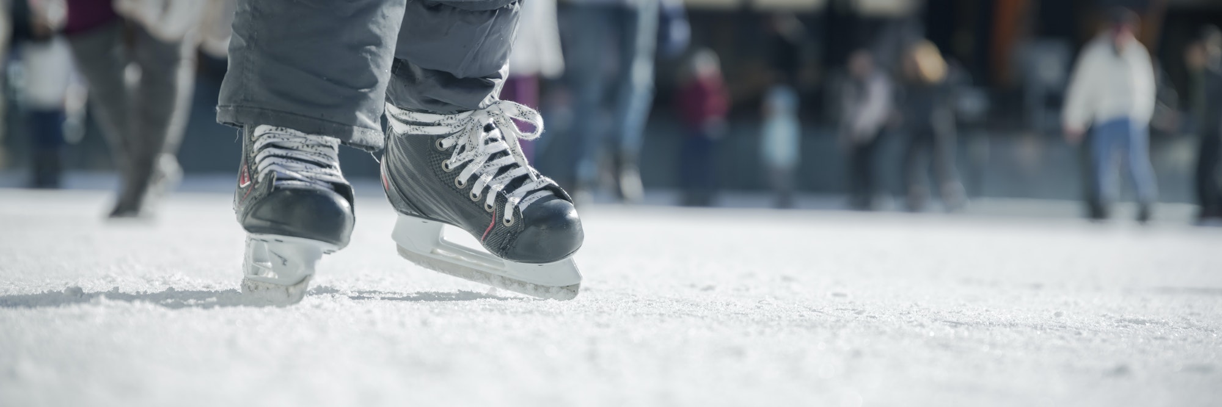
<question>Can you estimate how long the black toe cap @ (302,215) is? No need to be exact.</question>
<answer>Approximately 0.1 m</answer>
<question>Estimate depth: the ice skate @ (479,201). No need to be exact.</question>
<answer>Approximately 1.4 m</answer>
